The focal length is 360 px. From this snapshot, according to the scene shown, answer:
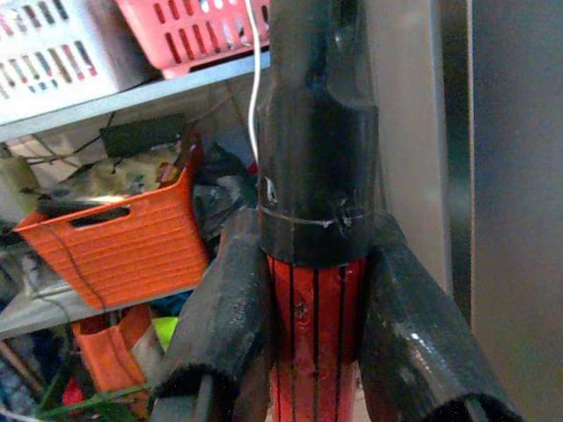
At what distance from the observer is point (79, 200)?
25.53 inches

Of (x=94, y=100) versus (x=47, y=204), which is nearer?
(x=94, y=100)

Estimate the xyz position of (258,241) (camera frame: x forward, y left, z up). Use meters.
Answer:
(0.073, 0.005, -0.006)

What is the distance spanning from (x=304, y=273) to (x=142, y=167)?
72.7cm

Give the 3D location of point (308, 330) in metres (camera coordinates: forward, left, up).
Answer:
(0.070, -0.005, -0.023)

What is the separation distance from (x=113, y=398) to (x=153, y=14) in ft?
2.496

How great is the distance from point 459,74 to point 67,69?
524mm

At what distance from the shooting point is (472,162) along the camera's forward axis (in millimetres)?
380

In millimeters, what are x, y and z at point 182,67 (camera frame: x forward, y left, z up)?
(533, 152, 217)

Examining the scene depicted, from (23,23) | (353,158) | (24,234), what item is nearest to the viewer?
(353,158)

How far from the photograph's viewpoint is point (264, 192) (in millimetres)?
65

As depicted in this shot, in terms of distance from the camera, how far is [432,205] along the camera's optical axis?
0.479m

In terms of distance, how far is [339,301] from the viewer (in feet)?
0.221

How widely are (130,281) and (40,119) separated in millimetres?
306

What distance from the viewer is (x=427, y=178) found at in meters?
0.470

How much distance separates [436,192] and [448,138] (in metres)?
0.082

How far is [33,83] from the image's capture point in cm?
52.8

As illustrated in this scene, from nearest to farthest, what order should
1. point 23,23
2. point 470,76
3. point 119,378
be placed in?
1. point 470,76
2. point 23,23
3. point 119,378

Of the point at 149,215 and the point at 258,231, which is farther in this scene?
the point at 149,215

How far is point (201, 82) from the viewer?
0.539m

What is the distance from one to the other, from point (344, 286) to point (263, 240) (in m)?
0.017

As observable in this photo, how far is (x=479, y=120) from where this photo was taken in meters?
0.360

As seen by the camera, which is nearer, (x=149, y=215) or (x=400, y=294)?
(x=400, y=294)
